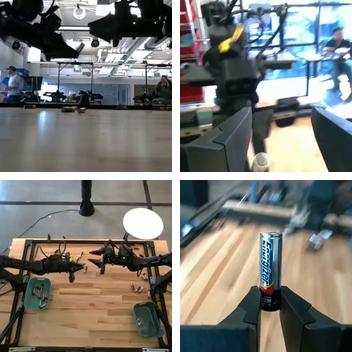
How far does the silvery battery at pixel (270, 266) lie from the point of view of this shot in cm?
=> ~9.2 cm
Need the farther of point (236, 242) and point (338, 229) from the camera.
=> point (338, 229)
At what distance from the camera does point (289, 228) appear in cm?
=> ~55.3 cm
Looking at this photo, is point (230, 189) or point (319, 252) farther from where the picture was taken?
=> point (230, 189)
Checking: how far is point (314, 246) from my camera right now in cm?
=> ~48.4 cm
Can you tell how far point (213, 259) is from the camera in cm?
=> ~39.7 cm
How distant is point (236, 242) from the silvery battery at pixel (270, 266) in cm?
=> ~39.6 cm
